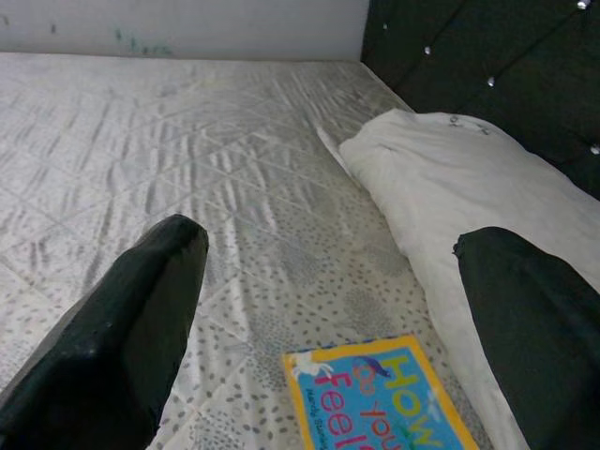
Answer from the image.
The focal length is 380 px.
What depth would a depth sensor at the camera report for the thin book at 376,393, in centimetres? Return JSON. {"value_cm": 44.9}
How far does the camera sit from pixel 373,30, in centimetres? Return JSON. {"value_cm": 130.6}
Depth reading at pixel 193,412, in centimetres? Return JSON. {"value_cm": 41.5}
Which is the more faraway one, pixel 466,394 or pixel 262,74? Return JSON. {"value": "pixel 262,74"}
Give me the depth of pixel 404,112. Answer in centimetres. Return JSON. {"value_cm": 78.5}
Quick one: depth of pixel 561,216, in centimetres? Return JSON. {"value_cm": 50.3}
